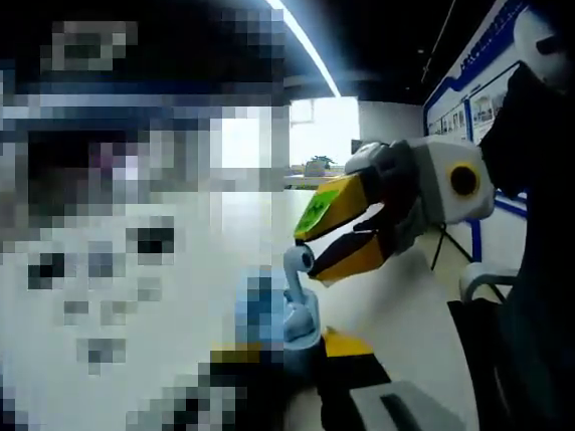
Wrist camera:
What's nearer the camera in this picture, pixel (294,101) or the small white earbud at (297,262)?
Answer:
The small white earbud at (297,262) is closer.
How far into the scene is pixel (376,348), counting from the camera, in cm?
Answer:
Depth: 10.3 cm.
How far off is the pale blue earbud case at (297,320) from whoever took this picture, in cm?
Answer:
9.2 cm from the camera.
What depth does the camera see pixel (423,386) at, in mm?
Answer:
Approximately 66 mm.
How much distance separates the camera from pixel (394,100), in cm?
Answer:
Estimated at 352.2 cm.
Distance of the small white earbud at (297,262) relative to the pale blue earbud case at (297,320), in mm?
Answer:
approx 29 mm
